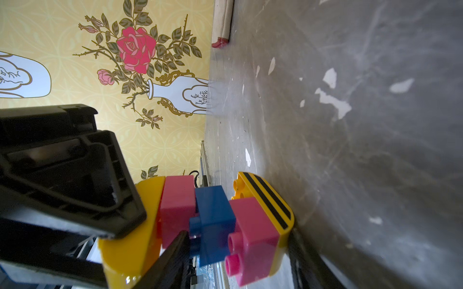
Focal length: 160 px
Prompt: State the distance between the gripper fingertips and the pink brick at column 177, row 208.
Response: Roughly 3.8 cm.

